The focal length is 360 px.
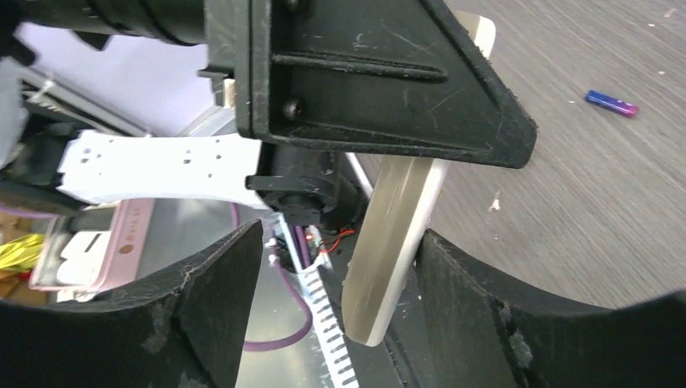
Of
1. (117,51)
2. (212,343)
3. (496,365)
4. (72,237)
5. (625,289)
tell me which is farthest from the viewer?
(72,237)

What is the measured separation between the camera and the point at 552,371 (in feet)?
0.188

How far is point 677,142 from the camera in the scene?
304mm

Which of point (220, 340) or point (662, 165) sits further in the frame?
point (662, 165)

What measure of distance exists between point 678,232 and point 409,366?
24.9cm

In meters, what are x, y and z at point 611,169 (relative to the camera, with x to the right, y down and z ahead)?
(0.240, -0.022, 0.320)

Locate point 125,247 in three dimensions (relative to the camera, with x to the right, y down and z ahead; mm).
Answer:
(-332, 82, 548)

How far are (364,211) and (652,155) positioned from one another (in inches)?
10.64

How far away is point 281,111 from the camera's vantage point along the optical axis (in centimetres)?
10.6

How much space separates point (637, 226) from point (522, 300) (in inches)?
11.98

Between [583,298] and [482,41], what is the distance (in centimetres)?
27.3

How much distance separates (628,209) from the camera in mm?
303

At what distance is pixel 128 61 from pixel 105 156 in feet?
0.803

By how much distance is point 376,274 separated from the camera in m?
0.138

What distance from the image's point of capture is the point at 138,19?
12.9 centimetres

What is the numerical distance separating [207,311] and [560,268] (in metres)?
0.316

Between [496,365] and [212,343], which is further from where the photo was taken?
[212,343]

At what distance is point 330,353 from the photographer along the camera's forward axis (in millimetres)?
376

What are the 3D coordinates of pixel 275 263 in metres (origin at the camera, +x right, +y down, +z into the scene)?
(-0.082, 0.085, 0.444)

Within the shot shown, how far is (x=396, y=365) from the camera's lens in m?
0.344

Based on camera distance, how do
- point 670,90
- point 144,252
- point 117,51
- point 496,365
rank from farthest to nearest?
1. point 144,252
2. point 117,51
3. point 670,90
4. point 496,365

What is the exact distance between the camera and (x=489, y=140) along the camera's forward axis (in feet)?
0.355

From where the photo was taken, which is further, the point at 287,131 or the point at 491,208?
the point at 491,208
